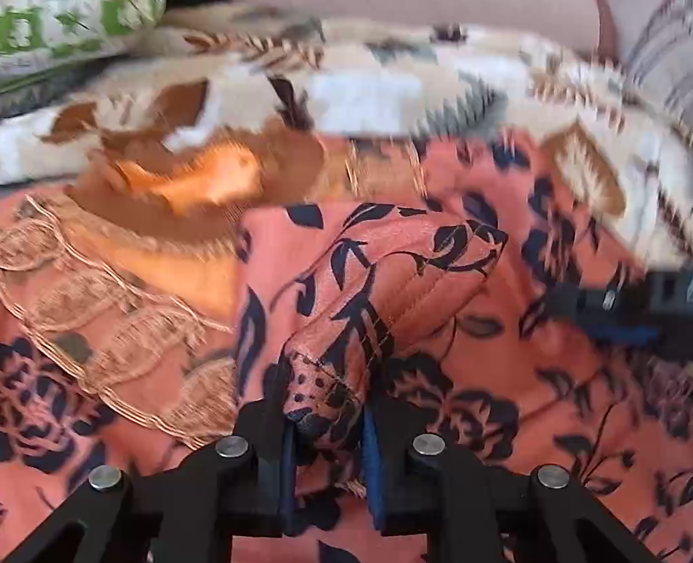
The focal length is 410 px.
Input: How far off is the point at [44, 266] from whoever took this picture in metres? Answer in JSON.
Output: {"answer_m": 0.165}
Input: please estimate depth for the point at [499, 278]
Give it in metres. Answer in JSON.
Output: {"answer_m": 0.205}
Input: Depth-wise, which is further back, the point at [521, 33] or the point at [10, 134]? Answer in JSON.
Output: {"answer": "point at [521, 33]"}
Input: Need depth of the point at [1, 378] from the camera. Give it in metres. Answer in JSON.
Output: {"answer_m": 0.127}
